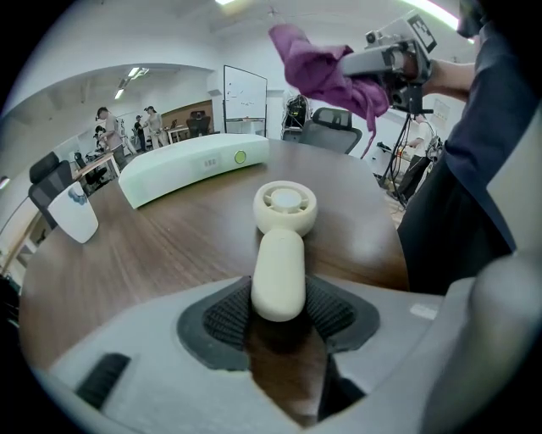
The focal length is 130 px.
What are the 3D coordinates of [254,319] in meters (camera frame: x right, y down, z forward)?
(-0.017, 0.087, 0.087)

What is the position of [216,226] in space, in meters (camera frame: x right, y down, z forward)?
(-0.076, 0.016, 0.155)

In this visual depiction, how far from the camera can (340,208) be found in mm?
198

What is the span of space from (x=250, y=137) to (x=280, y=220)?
0.29 m

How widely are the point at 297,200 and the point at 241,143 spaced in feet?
0.71

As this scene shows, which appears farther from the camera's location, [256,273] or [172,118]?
[172,118]

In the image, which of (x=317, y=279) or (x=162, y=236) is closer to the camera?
(x=317, y=279)

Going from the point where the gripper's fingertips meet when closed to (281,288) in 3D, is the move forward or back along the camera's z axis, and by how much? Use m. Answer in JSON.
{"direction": "back", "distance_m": 0.030}

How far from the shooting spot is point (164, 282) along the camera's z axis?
0.09 meters

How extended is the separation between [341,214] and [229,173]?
0.800 feet

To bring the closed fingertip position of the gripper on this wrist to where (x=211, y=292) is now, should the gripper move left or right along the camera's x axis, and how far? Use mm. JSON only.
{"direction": "left", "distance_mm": 45}

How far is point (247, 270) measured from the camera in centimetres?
11.5

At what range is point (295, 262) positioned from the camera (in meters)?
0.10

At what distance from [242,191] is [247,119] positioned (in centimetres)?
271.7

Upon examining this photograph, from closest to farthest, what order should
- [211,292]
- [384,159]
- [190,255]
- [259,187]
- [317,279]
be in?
[211,292] < [317,279] < [190,255] < [259,187] < [384,159]

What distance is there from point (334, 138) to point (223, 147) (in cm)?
102.4

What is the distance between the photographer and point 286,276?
3.38 inches

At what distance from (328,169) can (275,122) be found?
10.064ft

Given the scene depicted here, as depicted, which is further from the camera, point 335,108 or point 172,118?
point 172,118

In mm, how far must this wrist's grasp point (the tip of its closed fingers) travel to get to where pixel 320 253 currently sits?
50

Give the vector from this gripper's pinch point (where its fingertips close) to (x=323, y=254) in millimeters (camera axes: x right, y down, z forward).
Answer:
(44, -9, 23)

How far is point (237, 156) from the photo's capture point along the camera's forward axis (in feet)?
0.87

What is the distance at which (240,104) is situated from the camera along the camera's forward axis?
1838mm

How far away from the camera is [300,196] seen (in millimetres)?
129

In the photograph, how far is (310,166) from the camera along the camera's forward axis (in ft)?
1.11

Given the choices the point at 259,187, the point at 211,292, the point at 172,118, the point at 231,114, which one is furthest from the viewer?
the point at 172,118

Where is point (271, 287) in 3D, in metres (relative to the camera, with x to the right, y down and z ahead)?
(-0.003, 0.050, 0.080)
